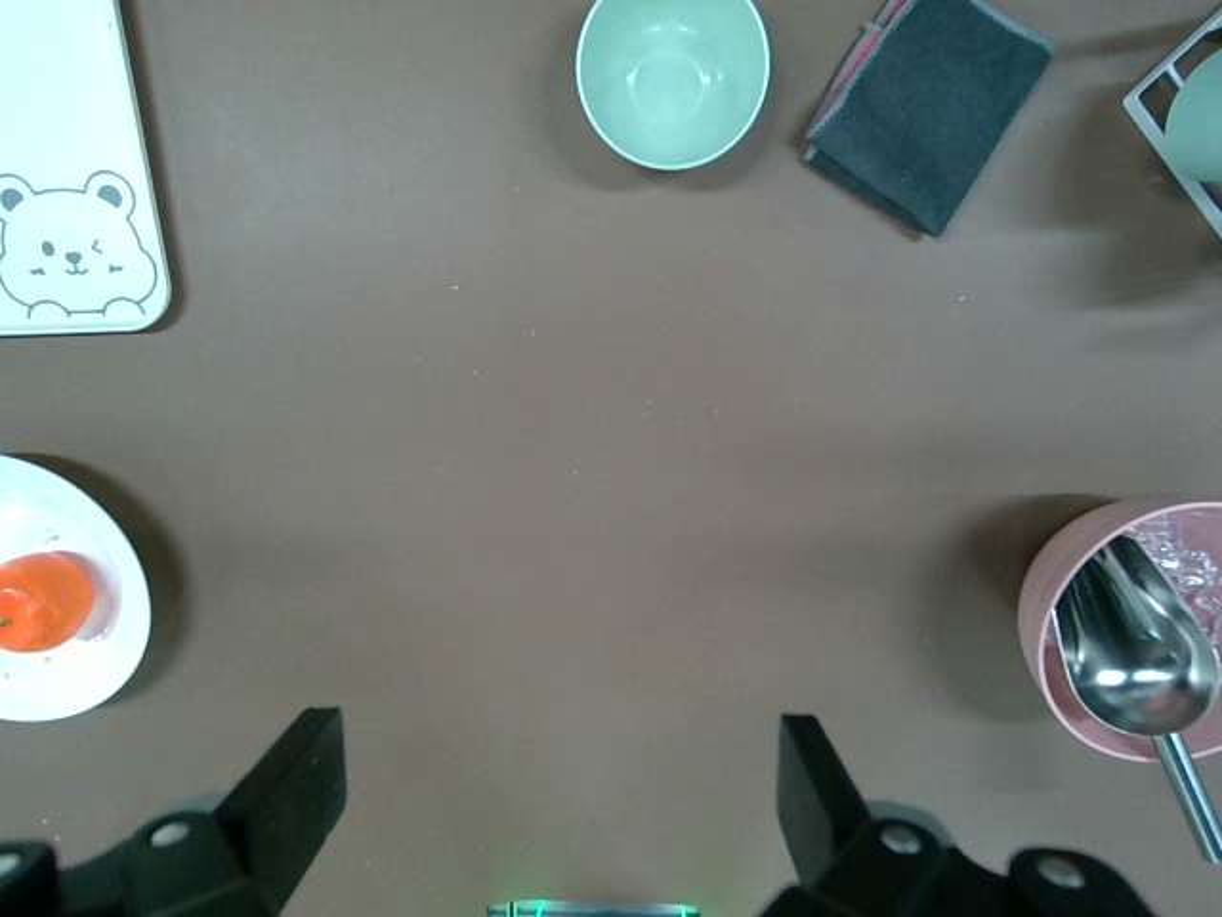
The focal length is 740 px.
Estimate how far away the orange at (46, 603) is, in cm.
56.1
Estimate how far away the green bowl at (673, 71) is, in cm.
47.4
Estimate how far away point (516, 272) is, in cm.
53.9
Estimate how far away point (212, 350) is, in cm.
55.5
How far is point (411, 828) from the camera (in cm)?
65.6
